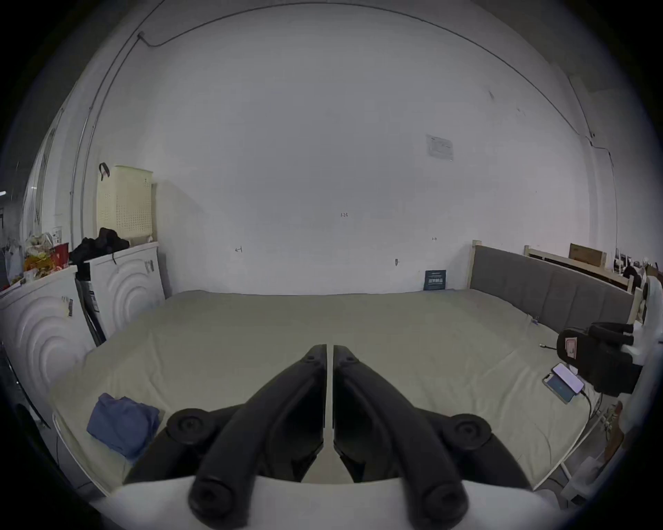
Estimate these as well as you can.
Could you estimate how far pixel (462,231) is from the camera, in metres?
1.166 m
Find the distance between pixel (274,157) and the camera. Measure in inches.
39.6 in
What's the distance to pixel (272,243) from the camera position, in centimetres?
111.5 cm
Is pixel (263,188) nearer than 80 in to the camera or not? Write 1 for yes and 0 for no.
1
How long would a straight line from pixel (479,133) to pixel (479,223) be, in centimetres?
74.7 cm
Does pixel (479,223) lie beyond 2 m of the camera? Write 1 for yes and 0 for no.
0
